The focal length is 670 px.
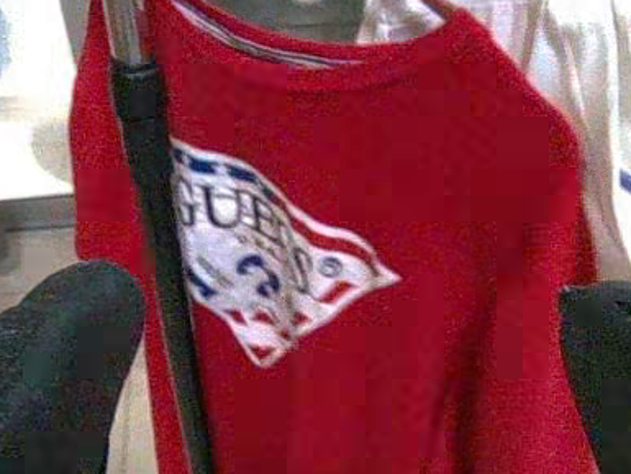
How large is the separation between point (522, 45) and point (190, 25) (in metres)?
0.157

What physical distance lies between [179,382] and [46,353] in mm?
390

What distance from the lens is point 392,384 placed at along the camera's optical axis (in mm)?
387

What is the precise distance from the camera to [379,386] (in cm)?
39.5

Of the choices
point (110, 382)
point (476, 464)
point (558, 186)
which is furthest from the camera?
point (476, 464)

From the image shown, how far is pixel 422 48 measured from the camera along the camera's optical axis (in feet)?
0.891

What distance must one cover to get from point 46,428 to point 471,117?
9.28 inches

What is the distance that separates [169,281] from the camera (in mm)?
391

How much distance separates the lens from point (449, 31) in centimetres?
26.2

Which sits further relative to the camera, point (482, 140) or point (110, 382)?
point (482, 140)

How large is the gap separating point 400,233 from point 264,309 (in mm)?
146

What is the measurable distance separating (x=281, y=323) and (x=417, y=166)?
18.0 centimetres

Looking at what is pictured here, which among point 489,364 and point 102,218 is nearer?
point 489,364

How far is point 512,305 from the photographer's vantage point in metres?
0.295

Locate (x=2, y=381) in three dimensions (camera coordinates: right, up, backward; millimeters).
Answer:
(-32, -15, -66)

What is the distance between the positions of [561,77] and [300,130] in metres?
0.126

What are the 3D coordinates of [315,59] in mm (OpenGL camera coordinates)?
(0, 81, -306)

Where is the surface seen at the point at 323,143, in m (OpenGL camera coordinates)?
(0.004, 0.045, -0.323)

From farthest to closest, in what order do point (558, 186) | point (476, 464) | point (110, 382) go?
1. point (476, 464)
2. point (558, 186)
3. point (110, 382)

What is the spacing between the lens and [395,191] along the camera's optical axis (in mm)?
313

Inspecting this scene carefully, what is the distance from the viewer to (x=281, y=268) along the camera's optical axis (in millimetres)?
407

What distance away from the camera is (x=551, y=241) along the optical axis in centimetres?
27.3

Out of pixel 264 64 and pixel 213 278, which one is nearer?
pixel 264 64
